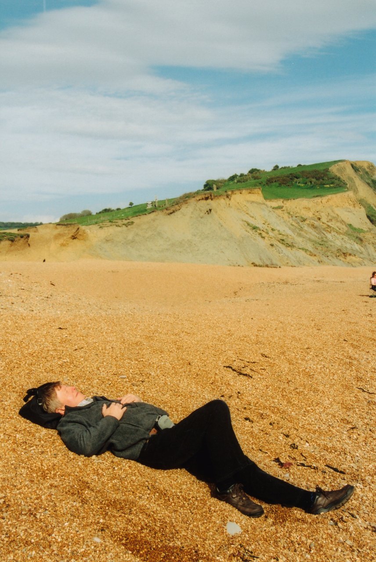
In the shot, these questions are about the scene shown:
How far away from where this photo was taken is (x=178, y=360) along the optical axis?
19.3 feet

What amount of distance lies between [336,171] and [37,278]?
63.8 meters

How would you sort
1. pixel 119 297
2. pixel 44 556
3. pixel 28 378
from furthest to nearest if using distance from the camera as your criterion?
pixel 119 297
pixel 28 378
pixel 44 556

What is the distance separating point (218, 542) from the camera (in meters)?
2.86

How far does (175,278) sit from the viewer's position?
17.6 metres

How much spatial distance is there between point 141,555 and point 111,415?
1.12 meters

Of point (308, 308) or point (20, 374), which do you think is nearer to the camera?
point (20, 374)

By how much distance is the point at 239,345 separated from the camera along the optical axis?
6.83 m

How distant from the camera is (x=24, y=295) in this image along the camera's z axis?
9.30 metres

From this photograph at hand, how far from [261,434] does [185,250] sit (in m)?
24.6

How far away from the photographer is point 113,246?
27906mm

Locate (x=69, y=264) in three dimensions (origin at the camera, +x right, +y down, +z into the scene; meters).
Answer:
(-5.48, -0.78, 19.91)

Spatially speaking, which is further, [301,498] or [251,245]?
[251,245]

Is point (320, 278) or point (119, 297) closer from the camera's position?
point (119, 297)

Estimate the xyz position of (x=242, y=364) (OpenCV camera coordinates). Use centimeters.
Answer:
(76, 117, 604)

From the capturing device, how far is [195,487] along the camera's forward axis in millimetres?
3412

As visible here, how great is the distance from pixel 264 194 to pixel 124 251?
1178 inches

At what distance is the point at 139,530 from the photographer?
280cm

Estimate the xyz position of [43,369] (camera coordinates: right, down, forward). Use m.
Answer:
(-1.61, 0.98, 4.81)

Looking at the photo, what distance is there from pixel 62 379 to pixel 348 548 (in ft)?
10.3

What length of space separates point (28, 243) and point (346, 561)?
2645cm

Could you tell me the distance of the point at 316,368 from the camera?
6.11 meters

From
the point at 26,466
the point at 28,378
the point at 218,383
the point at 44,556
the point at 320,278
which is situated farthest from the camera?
the point at 320,278
